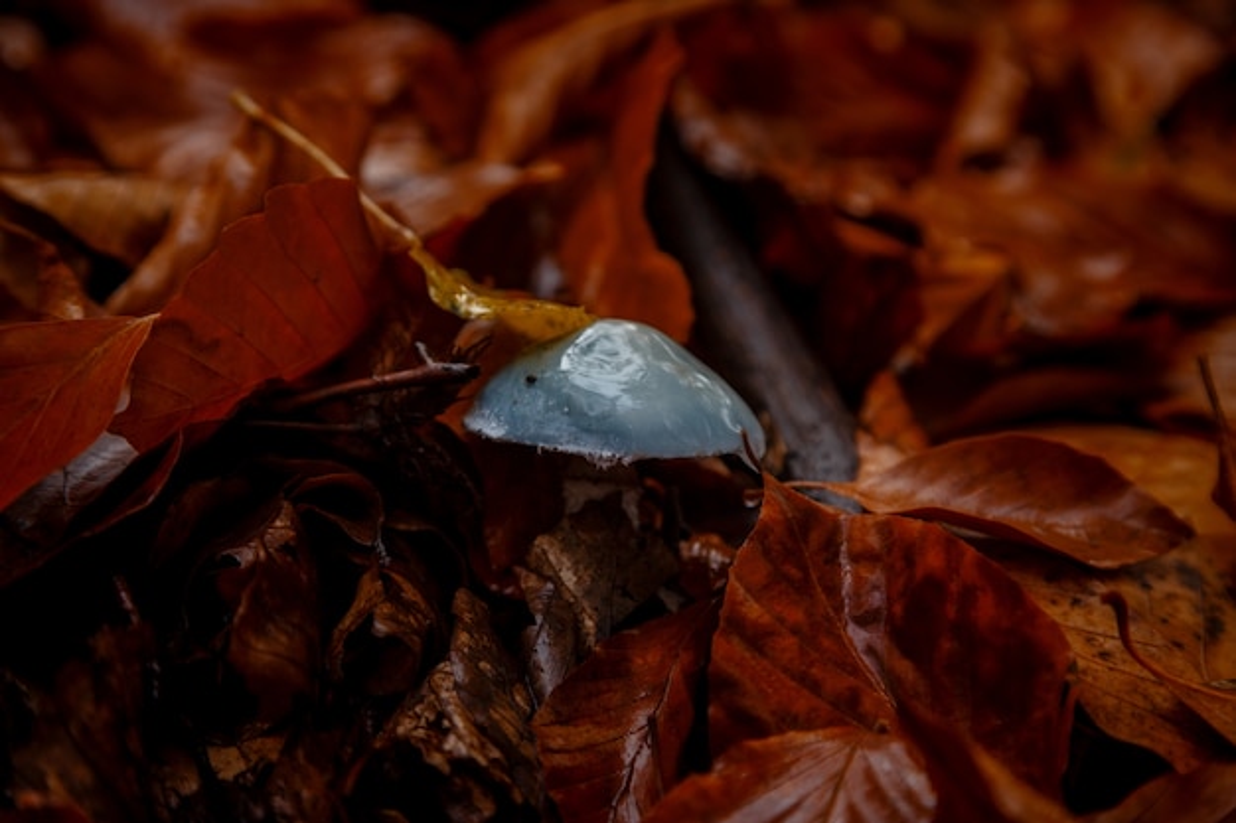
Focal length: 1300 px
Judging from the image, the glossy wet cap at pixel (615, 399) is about 4 cm long.
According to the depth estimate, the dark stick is 26 cm from the camera.
